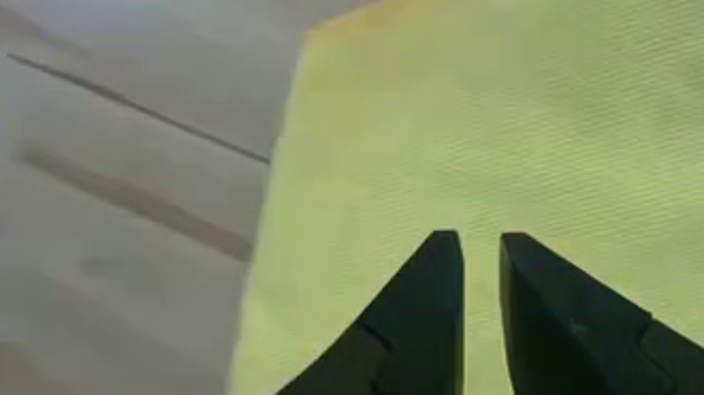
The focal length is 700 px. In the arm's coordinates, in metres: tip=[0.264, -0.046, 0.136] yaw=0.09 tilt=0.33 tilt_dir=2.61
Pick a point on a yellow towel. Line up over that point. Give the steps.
Yellow towel: at (545, 99)
Where the gripper would land: (567, 126)
Error right in the image ≈ -0.008 m
Error up in the image ≈ 0.009 m
Image right, in the arm's axes = (cos(yaw), sin(yaw)) = (cos(0.09), sin(0.09)) = (0.996, 0.090)
Image up, in the arm's axes = (-sin(yaw), cos(yaw)) = (-0.090, 0.996)
Move = error right × image right + error up × image up = -0.008 × (0.996, 0.090) + 0.009 × (-0.090, 0.996) = (-0.009, 0.008) m
New position = tip + move = (0.264, -0.046) + (-0.009, 0.008) = (0.255, -0.038) m
Distance to move = √((-0.009)² + 0.008²) = 0.012 m
Lined up to begin with (within 0.02 m)? 0.012 < 0.02, so yes
